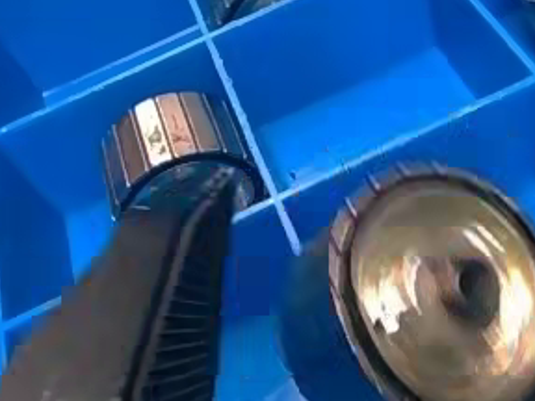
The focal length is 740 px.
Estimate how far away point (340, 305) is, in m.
0.098
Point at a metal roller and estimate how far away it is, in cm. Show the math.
Position in the image: (177, 136)
Edges: (102, 157), (245, 148)
Size in pixels = √((245 - 102)² + (157 - 148)²) = 143 px
Physical size ≈ 3.1 cm
Distance = focal length · physical size / size in pixels = 740 · 3.1 / 143 = 16.0 cm
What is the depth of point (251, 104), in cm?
18.6
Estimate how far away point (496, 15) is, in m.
0.195
